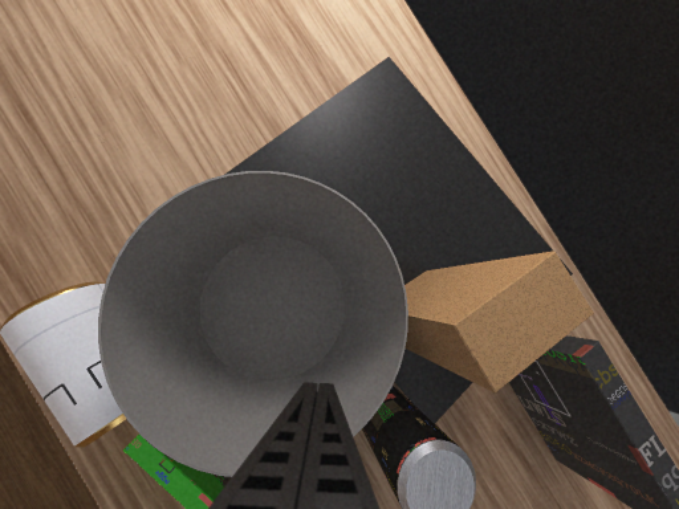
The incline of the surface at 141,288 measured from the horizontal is 81°.
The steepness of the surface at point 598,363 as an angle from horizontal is 0°.
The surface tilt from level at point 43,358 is 10°.
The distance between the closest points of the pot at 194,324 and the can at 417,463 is 3.0 centimeters.
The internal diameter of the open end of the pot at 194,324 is 19.0 centimeters.
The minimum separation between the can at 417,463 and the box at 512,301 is 4.3 centimeters.
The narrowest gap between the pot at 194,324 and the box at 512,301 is 0.5 centimeters.
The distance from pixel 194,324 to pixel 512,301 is 26.3 centimeters.
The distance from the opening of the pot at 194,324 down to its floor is 11.6 centimeters.
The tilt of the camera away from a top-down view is 11°.
